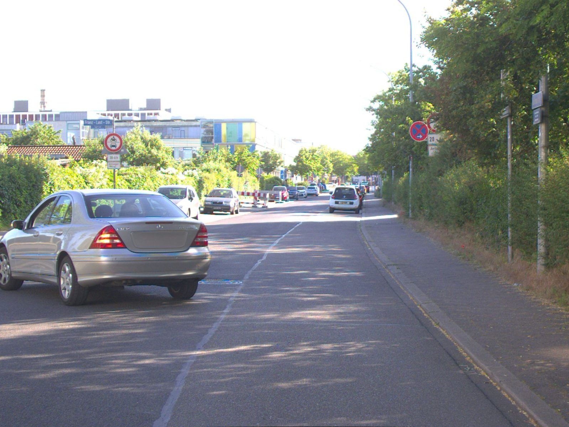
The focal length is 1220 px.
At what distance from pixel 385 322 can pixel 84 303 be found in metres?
3.98

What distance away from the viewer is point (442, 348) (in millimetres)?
10782

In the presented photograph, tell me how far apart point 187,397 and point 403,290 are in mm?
8142

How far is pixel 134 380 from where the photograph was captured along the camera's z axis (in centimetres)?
904

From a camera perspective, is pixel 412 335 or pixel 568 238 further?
pixel 568 238

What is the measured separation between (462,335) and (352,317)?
5.62 ft

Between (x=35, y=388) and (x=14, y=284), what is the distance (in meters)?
8.63

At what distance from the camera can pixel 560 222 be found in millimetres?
16579

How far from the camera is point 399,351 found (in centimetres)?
1053

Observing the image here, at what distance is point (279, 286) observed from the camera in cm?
1660

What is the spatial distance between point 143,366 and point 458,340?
10.9 feet

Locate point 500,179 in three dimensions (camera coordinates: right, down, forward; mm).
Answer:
(4004, -620, 22572)

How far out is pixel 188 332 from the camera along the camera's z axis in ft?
39.3

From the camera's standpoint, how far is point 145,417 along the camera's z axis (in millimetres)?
7704

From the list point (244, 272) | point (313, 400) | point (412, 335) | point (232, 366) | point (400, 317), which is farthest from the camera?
point (244, 272)

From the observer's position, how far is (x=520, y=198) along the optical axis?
19569 millimetres

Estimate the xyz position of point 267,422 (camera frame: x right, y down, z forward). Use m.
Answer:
(-0.10, 1.28, 7.55)

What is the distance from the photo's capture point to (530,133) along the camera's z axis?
2043 cm

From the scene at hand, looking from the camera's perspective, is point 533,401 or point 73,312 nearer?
point 533,401

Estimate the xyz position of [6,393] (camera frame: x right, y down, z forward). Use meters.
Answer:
(-1.94, 1.25, 8.56)

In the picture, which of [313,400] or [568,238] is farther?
[568,238]

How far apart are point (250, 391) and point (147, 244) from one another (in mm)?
5786

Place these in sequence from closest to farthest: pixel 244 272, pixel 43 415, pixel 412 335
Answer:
pixel 43 415 < pixel 412 335 < pixel 244 272
